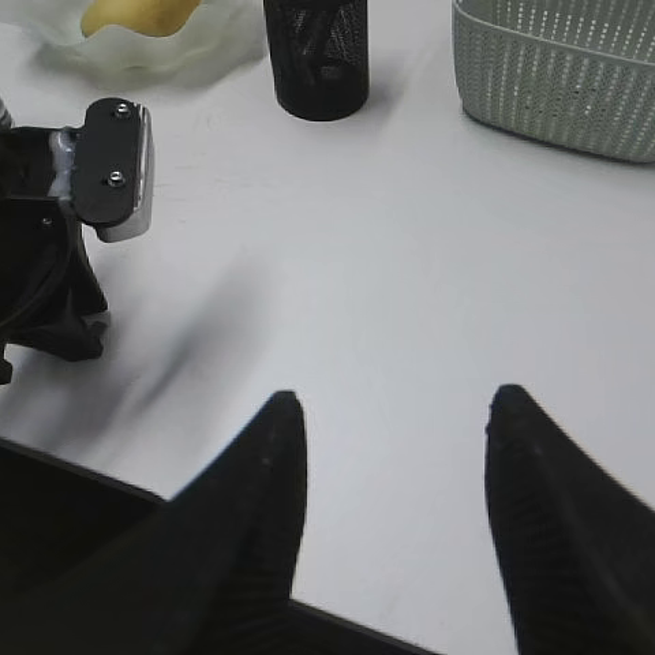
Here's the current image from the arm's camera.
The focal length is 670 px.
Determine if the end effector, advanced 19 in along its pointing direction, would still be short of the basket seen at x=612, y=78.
no
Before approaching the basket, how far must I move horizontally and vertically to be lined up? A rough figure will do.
6 in to the right, 1 in up
